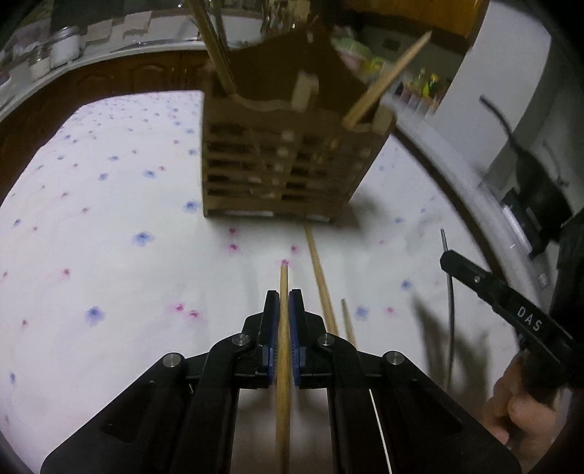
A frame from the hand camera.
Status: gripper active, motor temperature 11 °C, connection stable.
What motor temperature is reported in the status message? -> 11 °C
Find the distance between the slatted wooden utensil holder at (277, 160) and the camera. Use centimetres. Just the number. -> 16.9
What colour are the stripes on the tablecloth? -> It has small spots, not stripes.
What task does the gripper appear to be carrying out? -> It appears to be grasping a thin wooden stick at the table.
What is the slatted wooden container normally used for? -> Holding kitchen utensils.
